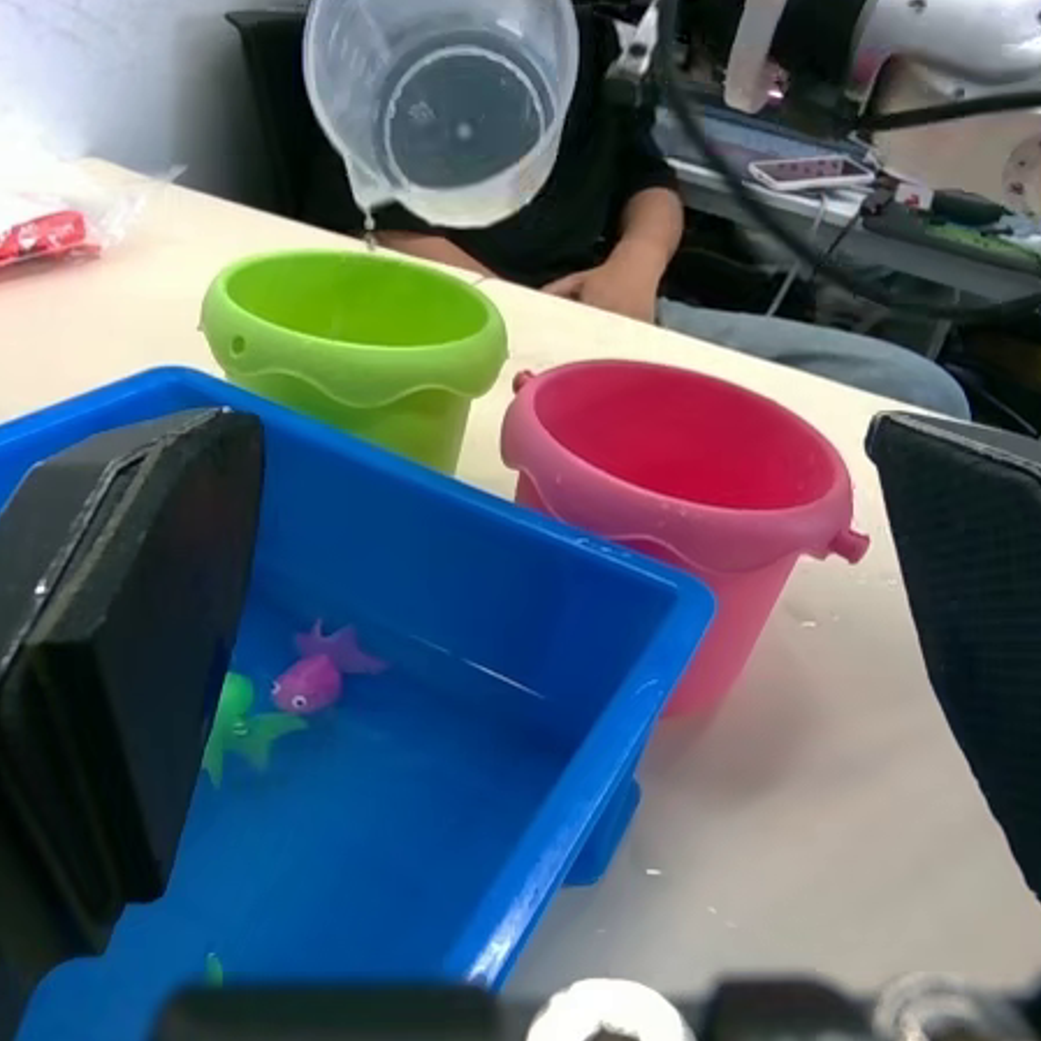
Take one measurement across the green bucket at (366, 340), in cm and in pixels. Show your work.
True span ≈ 10.8 cm
Endpoints: (216, 277), (485, 390)
Span in the image = sqrt((485 - 216)^2 + (390 - 277)^2) = 292 px
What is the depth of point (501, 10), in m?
0.297
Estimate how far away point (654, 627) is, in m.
0.242
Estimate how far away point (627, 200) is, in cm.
115.9
